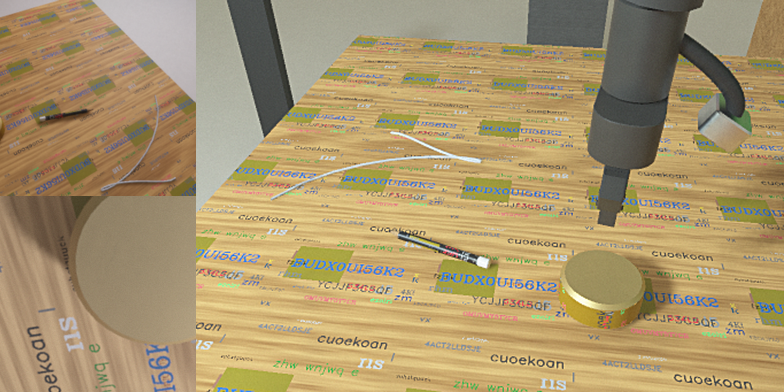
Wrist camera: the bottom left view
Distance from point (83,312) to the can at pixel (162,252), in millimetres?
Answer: ~73 mm
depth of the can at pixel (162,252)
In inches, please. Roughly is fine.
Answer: ~7 in
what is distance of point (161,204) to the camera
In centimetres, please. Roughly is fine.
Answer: ~17 cm
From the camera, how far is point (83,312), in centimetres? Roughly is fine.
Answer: ~23 cm
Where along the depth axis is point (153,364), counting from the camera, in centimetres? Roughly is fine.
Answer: ~24 cm
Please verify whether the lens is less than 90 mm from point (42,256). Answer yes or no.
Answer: no
